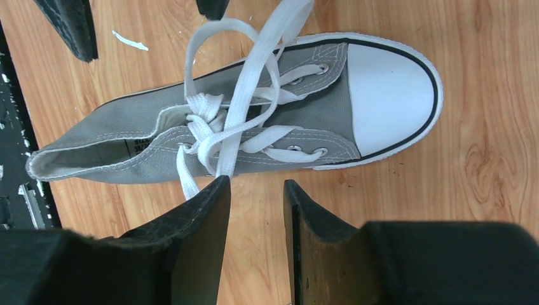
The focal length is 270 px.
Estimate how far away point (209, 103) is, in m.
0.147
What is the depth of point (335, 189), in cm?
21.7
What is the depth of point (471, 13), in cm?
18.4
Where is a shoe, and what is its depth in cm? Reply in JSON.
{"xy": [339, 105], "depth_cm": 16.2}
